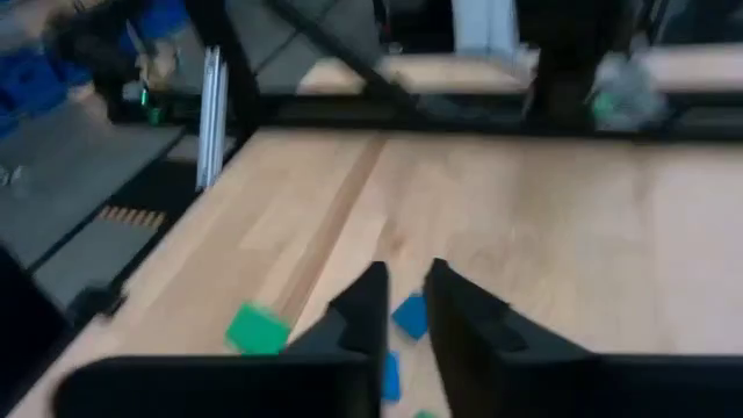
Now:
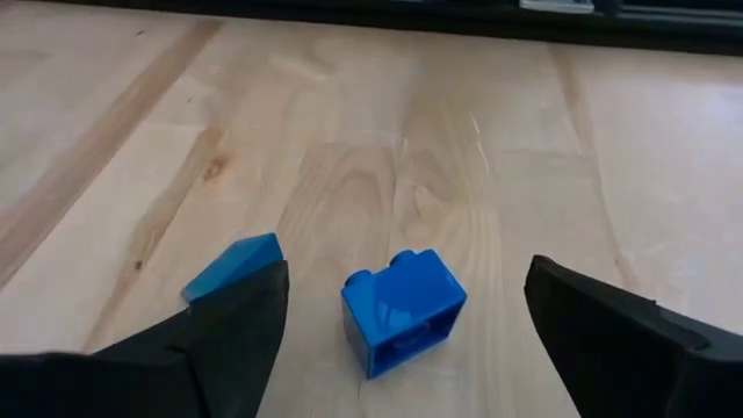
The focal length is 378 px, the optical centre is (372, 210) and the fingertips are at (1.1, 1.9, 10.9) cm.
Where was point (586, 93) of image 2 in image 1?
[654, 187]
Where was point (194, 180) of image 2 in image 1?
[385, 255]
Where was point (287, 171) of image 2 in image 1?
[438, 249]
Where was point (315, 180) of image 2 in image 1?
[455, 256]
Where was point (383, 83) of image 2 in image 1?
[498, 182]
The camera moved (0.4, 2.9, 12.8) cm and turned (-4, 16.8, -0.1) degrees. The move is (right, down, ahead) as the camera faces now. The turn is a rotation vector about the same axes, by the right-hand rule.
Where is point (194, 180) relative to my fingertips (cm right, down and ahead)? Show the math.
Same point in image 1: (385, 255)
Lens distortion: small
Without the rotation = (385, 255) rotated by (4, -16.8, 0.1) degrees = (272, 229)
Disparity in x = 272 − 194 = 78 px
Pixels from centre = 272 − 372 = -100 px
Depth = (focal length × move right − pixels from centre × move ahead) ÷ disparity = (378 × 0.4 − (-100) × 12.8) ÷ 78 = (151.2 − (-1280)) ÷ 78 = 1431.2 ÷ 78 = 18.3 cm
Right of the camera = (x − centre x) × depth ÷ focal length = (194 − 372) × 18.3 ÷ 378 = -8.6 cm
Down from the camera = (y − centre y) × depth ÷ focal length = (180 − 210) × 18.3 ÷ 378 = -1.5 cm
Offset = (right, down, depth) − fingertips = (-8.6, -1.5, 18.3) − (1.1, 1.9, 10.9) = (-9.7, -3.4, 7.4) cm
Between the fingers? no
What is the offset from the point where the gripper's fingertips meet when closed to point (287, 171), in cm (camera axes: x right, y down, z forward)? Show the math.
Same point in image 1: (438, 249)
Lens distortion: small
Without the rotation = (438, 249) rotated by (4, -16.8, 0.1) degrees = (326, 222)
Disparity in y = 222 − 171 = 51 px
Pixels from centre = 222 − 210 = 12 px
Depth = (focal length × move down − pixels from centre × move ahead) ÷ disparity = (378 × 2.9 − 12 × 12.8) ÷ 51 = (1096.2 − 153.6) ÷ 51 = 942.6 ÷ 51 = 18.5 cm
Right of the camera = (x − centre x) × depth ÷ focal length = (287 − 372) × 18.5 ÷ 378 = -4.2 cm
Down from the camera = (y − centre y) × depth ÷ focal length = (171 − 210) × 18.5 ÷ 378 = -1.9 cm
Offset = (right, down, depth) − fingertips = (-4.2, -1.9, 18.5) − (1.1, 1.9, 10.9) = (-5.3, -3.8, 7.6) cm
Between the fingers? no
